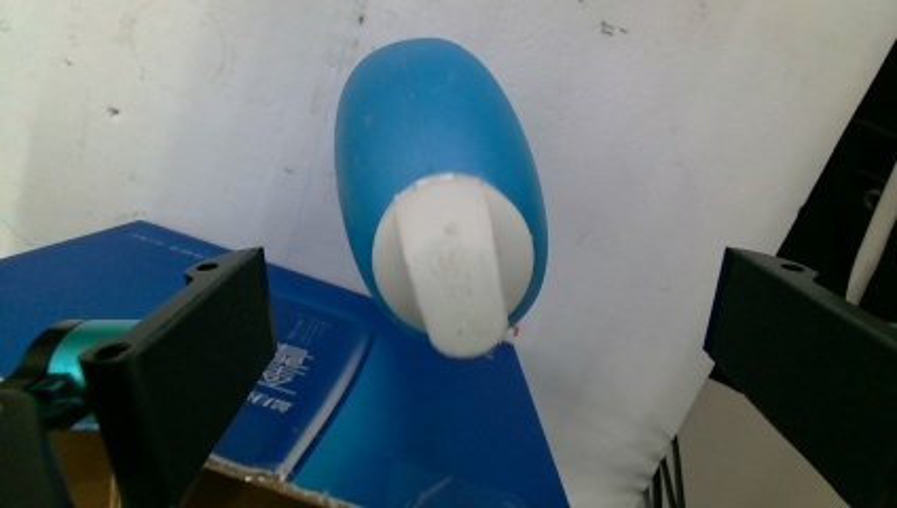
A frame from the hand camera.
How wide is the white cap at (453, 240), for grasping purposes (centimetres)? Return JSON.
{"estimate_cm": 3.2}
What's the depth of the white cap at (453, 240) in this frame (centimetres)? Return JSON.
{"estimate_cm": 8.5}
